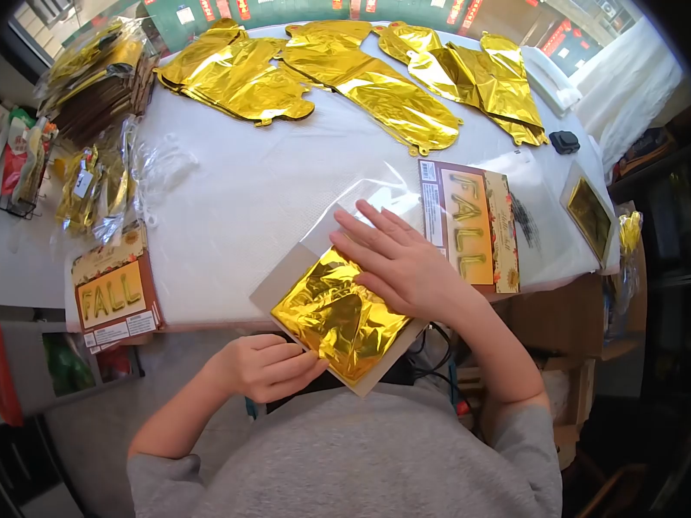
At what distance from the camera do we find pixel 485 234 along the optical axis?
35.3 centimetres

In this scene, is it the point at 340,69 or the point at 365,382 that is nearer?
the point at 365,382

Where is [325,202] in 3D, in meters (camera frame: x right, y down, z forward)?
(-0.026, -0.074, 0.345)

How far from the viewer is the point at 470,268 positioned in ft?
1.127

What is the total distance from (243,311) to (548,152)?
0.629 meters

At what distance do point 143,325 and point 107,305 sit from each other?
8.6cm

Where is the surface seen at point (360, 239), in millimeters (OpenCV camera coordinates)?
(17, -22, 294)

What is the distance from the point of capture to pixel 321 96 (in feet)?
1.218

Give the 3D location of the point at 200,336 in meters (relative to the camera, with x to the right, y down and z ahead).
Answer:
(-0.617, 0.328, 0.982)

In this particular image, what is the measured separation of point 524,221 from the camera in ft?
1.200

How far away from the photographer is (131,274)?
29.8cm

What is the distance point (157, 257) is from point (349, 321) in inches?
11.27

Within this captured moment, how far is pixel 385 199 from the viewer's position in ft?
1.125

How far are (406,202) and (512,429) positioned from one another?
33.7 cm

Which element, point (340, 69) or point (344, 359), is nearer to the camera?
point (344, 359)

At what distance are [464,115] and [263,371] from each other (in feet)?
1.627

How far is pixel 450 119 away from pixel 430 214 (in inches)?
7.36

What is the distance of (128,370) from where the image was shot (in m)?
0.746

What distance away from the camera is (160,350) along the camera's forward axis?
0.884m

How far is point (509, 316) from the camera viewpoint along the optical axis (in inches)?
31.98
